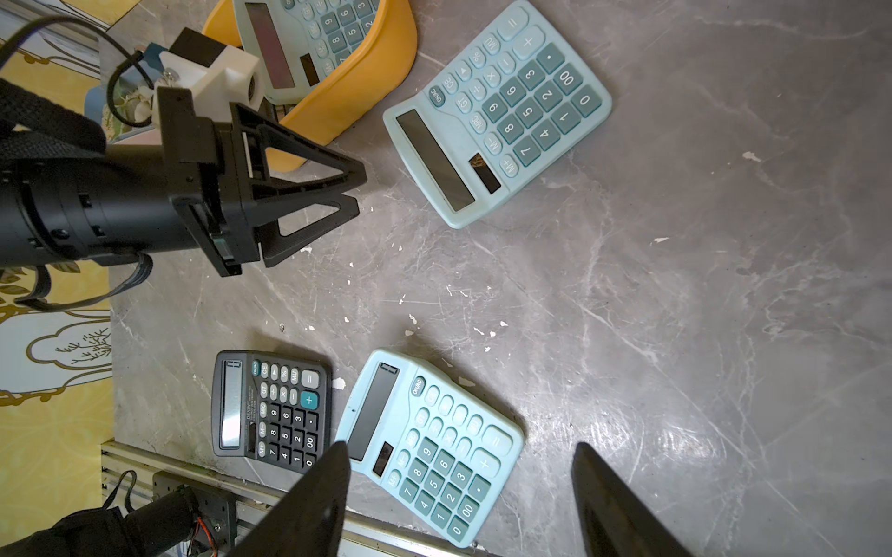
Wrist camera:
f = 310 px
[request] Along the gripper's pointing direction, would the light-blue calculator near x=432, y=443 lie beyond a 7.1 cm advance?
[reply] yes
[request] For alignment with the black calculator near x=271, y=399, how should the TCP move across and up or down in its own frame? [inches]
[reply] left: 8.3 and down: 7.5
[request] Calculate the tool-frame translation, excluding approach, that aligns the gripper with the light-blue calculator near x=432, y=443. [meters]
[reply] left: 0.017 and down: 0.156
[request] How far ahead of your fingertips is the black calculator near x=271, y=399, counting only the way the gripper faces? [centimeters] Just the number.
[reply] 20.4
